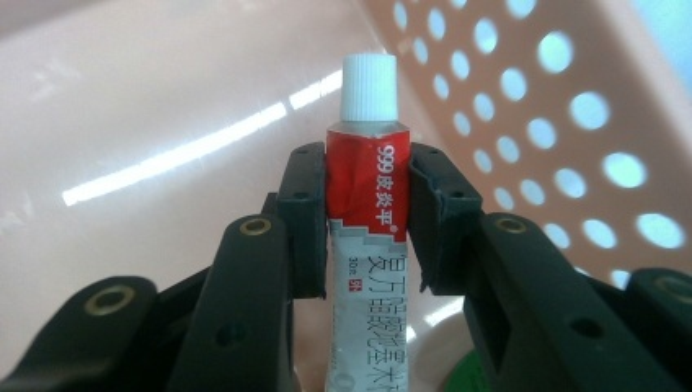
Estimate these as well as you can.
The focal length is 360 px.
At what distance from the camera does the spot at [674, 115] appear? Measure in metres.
0.065 metres.
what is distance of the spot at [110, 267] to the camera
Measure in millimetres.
The depth is 129 millimetres.
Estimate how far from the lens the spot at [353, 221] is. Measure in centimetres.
Somewhere near 9.4 centimetres.
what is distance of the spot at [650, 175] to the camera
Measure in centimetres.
Maybe 7.3 centimetres.
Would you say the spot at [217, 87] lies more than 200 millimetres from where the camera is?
no
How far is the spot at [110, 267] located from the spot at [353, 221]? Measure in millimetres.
About 97 millimetres apart.
